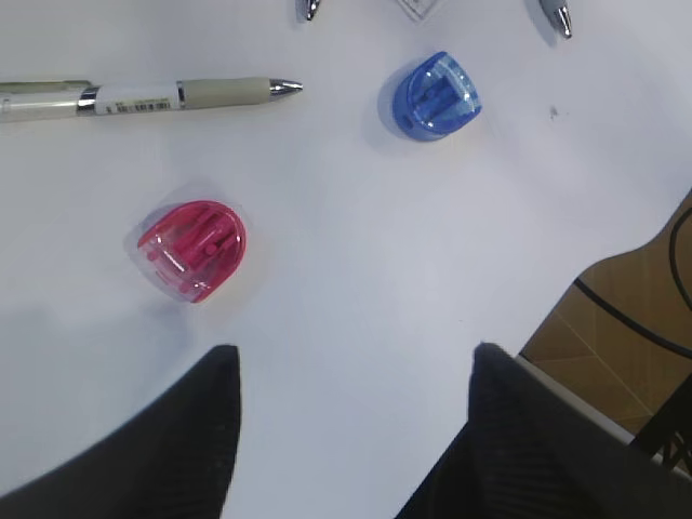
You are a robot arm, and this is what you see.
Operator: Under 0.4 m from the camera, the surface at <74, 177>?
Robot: Yes
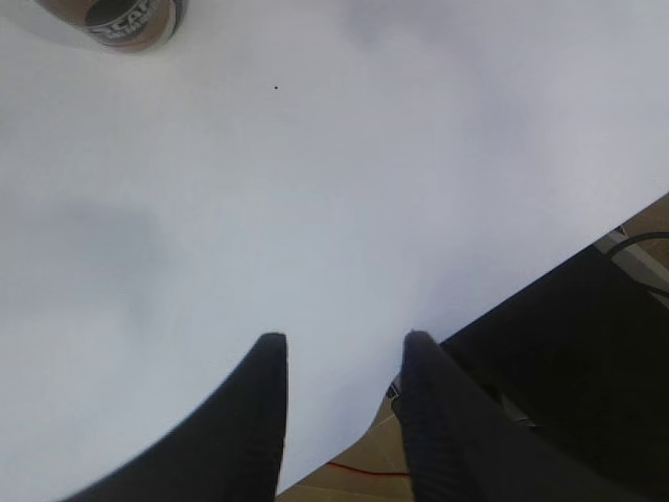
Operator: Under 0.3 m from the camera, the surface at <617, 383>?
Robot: No
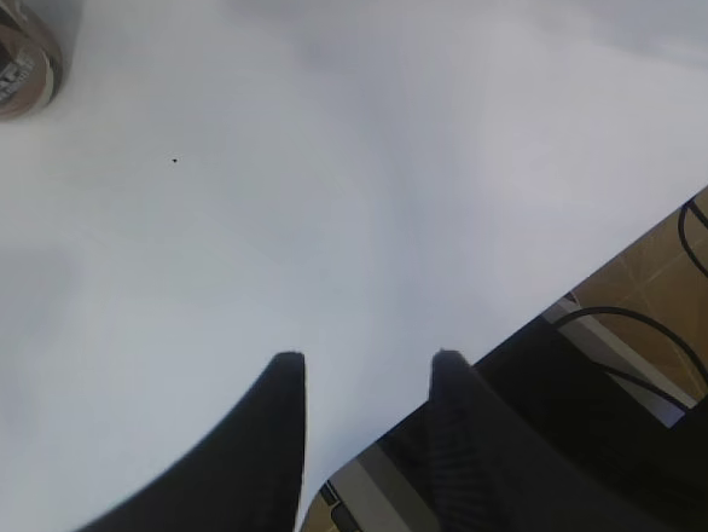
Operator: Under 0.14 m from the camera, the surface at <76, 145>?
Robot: No
